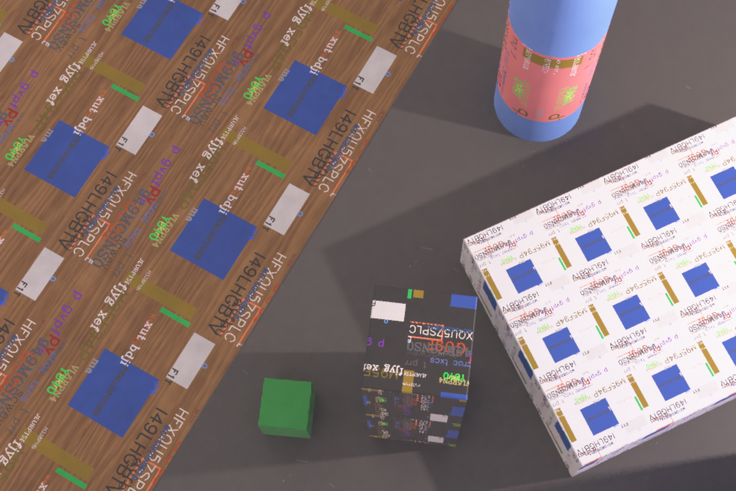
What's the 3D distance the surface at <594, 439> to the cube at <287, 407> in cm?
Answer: I get 23.2 centimeters.
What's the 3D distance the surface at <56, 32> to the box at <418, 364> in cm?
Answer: I get 124.3 centimeters.
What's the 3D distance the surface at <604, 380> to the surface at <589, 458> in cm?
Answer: I get 6.0 centimeters.
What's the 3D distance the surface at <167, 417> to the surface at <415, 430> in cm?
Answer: I get 80.4 centimeters.
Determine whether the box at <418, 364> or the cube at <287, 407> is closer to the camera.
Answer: That would be the box.
